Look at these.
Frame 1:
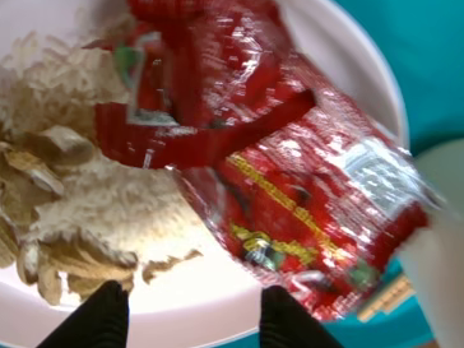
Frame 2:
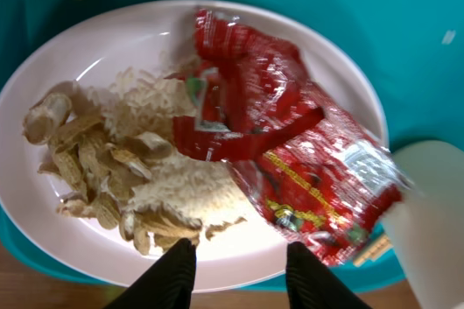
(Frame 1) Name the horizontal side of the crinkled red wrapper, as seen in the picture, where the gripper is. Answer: left
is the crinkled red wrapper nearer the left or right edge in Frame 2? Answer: right
